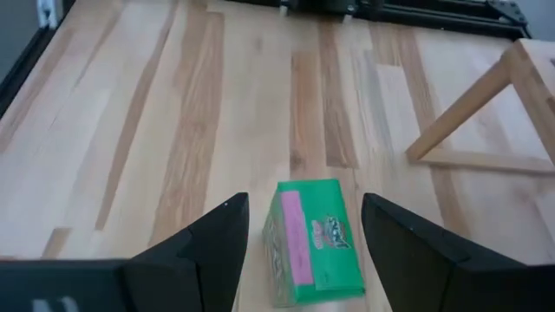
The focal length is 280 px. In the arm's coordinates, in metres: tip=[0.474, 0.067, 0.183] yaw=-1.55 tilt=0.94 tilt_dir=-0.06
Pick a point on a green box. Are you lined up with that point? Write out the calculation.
Green box: pixel (315, 269)
Spot straight below the gripper: (288, 249)
Error right in the picture ≈ 0.014 m
Error up in the picture ≈ -0.010 m
Picture right, in the arm's axes = (cos(yaw), sin(yaw)) = (cos(-1.55), sin(-1.55)) = (0.021, -1.000)
Picture up, in the arm's axes = (-sin(yaw), cos(yaw)) = (1.000, 0.021)
Move = error right × picture right + error up × picture up = 0.014 × (0.021, -1.000) + (-0.010) × (1.000, 0.021) = (-0.010, -0.014) m
Goal = tip + move = (0.474, 0.067) + (-0.010, -0.014) = (0.464, 0.053) m
Length of the move = √((-0.010)² + (-0.014)²) = 0.017 m
Lined up (within 0.02 m)? 0.017 < 0.02, so yes
